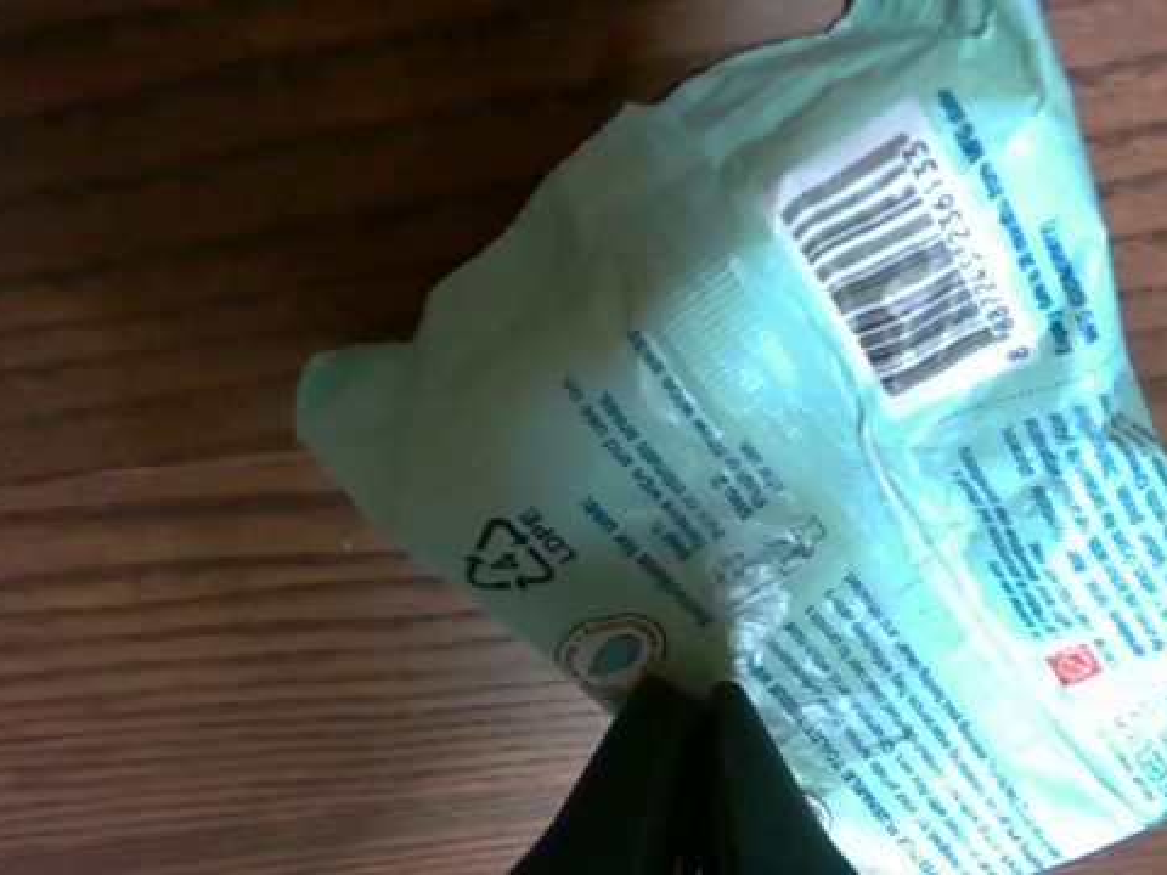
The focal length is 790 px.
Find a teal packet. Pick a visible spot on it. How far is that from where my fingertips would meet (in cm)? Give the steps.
Where the fingertips would meet: at (679, 719), depth: about 9.5 cm
Teal packet: at (747, 433), depth: about 7.6 cm
Forward = object depth - fingertip depth = 7.6 - 9.5 = -1.9 cm
Right of the fingertips: about 0.7 cm
Down from the fingertips: about -3.4 cm
Distance = sqrt(forward^2 + right^2 + down^2) = sqrt((-1.9)^2 + 0.7^2 + (-3.4)^2) = 4.0 cm
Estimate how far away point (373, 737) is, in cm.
12.6
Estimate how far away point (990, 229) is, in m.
0.070
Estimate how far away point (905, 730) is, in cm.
9.7
